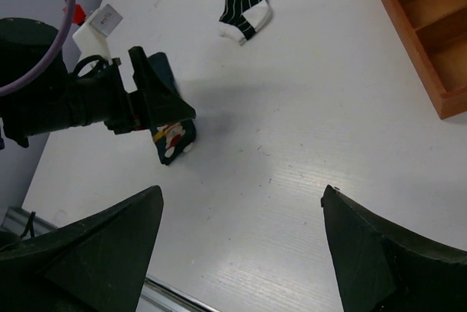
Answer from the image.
In image terms, to be aligned with the gripper, the wooden divided tray at [448, 36] must travel to the left.
In this photo, the way the wooden divided tray at [448, 36] must go, left or right, to reach the striped sock is left.
the wooden divided tray at [448, 36] is the destination; in depth from the camera, the striped sock goes closer
